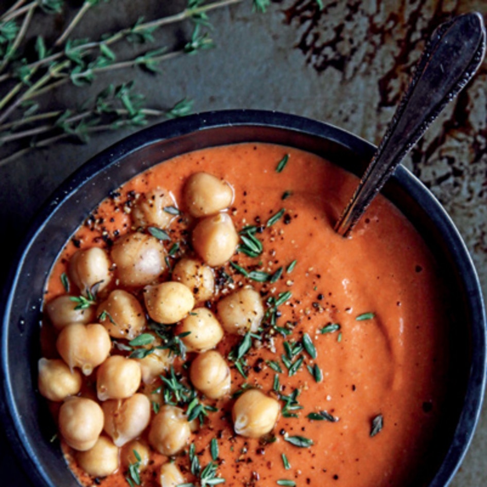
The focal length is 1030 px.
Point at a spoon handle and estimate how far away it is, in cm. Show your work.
Position in the image: (421, 103)
Opposite edges: (339, 233), (478, 14)
Span in pixels = sqrt((478 - 339)**2 + (233 - 14)**2) = 259 px
Physical span ~ 5.3 cm
Distance = focal length * physical span / span in pixels = 1030 * 5.3 / 259 = 21.1 cm
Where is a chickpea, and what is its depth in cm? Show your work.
Position in the image: (84, 346)
Opposite edges: (55, 345), (111, 346)
Span in pixels = sqrt((111 - 55)**2 + (346 - 345)**2) = 56 px
Physical span ~ 1.3 cm
Distance = focal length * physical span / span in pixels = 1030 * 1.3 / 56 = 23.9 cm
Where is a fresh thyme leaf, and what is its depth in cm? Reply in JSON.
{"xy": [299, 441], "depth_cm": 24.6}
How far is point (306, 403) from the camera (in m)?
0.247
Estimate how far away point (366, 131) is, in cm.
27.8
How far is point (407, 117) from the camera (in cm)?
21.7
